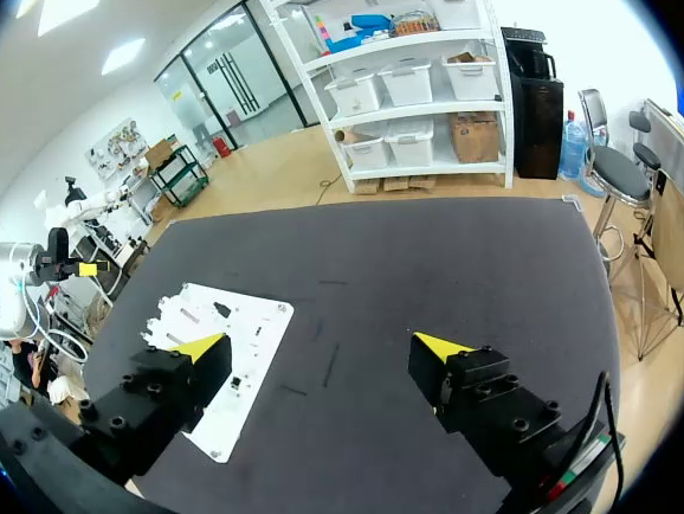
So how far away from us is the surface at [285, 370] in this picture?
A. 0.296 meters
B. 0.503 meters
A. 0.296 meters
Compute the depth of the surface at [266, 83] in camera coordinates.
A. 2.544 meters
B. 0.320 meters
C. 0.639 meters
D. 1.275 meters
A. 2.544 meters
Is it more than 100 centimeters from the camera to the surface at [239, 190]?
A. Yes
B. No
A. Yes
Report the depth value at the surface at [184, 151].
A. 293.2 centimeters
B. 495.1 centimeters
A. 293.2 centimeters
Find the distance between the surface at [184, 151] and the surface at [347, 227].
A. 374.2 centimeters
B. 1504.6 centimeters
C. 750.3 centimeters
A. 374.2 centimeters
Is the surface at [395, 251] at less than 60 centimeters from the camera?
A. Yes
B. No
A. Yes
